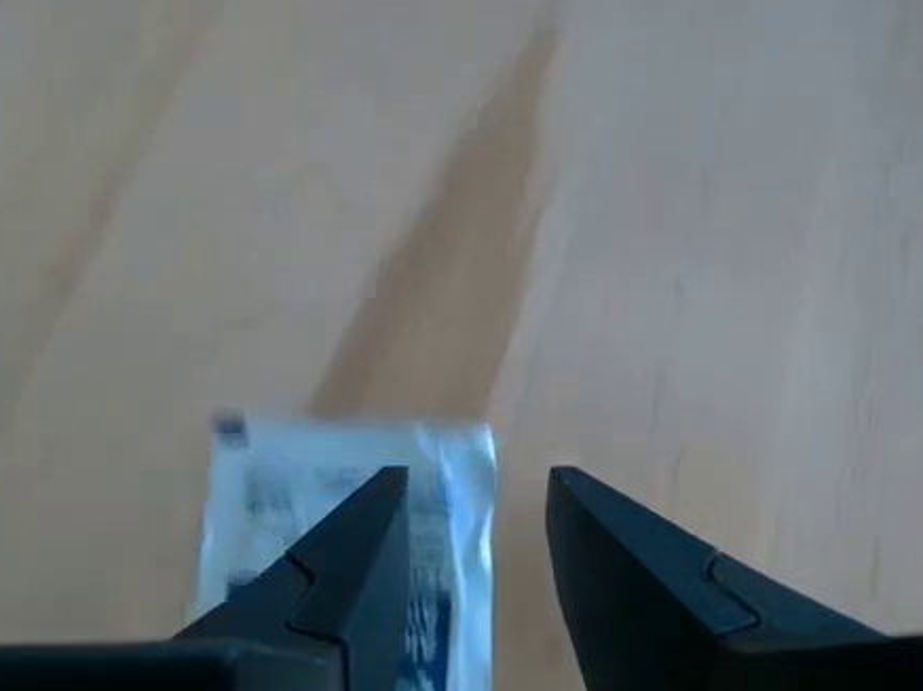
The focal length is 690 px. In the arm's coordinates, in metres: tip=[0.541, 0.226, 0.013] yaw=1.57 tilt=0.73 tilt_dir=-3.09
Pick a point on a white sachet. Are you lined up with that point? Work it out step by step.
White sachet: pixel (277, 493)
Spot straight below the gripper: (486, 500)
Offset right in the picture ≈ -0.035 m
Offset up in the picture ≈ 0.001 m
Picture right, in the arm's axes = (cos(yaw), sin(yaw)) = (cos(1.57), sin(1.57)) = (0.001, 1.000)
Picture up, in the arm's axes = (-sin(yaw), cos(yaw)) = (-1.000, 0.001)
Move = offset right × picture right + offset up × picture up = -0.035 × (0.001, 1.000) + 0.001 × (-1.000, 0.001) = (-0.001, -0.035) m
New position = tip + move = (0.541, 0.226) + (-0.001, -0.035) = (0.540, 0.191) m
Length of the move = √((-0.001)² + (-0.035)²) = 0.035 m
Lined up (within 0.02 m)? 0.035 ≥ 0.02, so no
